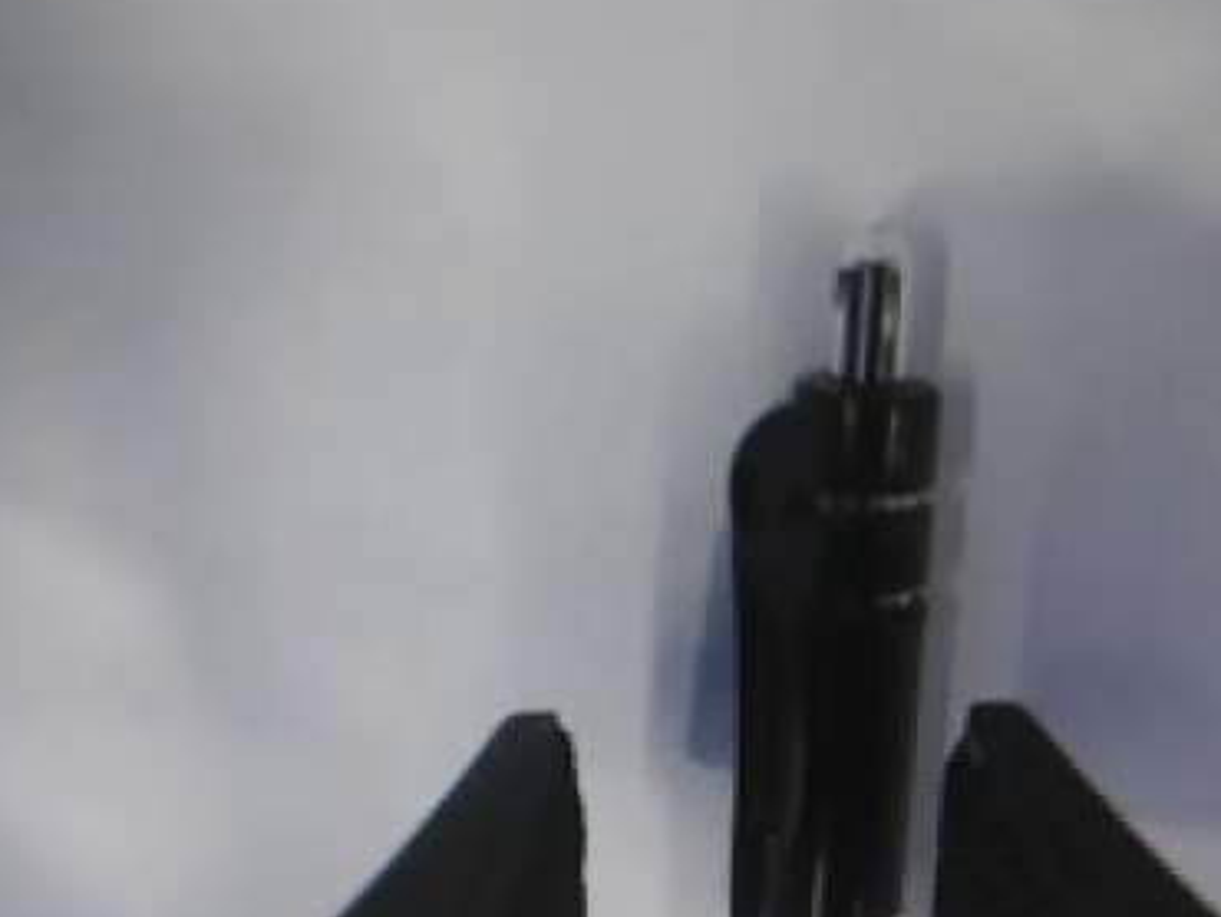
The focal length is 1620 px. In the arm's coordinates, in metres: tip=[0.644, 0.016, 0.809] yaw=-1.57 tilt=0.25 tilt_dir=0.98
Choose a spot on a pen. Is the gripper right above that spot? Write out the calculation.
Pen: pixel (836, 470)
Going straight down, the gripper lands at: (760, 727)
Error right in the picture ≈ 0.005 m
Error up in the picture ≈ 0.021 m
Picture right, in the arm's axes = (cos(yaw), sin(yaw)) = (cos(-1.57), sin(-1.57)) = (0.001, -1.000)
Picture up, in the arm's axes = (-sin(yaw), cos(yaw)) = (1.000, 0.001)
Move = error right × picture right + error up × picture up = 0.005 × (0.001, -1.000) + 0.021 × (1.000, 0.001) = (0.021, -0.005) m
Target = tip + move = (0.644, 0.016) + (0.021, -0.005) = (0.665, 0.011) m
Length of the move = √(0.021² + (-0.005)²) = 0.022 m
Lined up (within 0.02 m)? 0.022 ≥ 0.02, so no
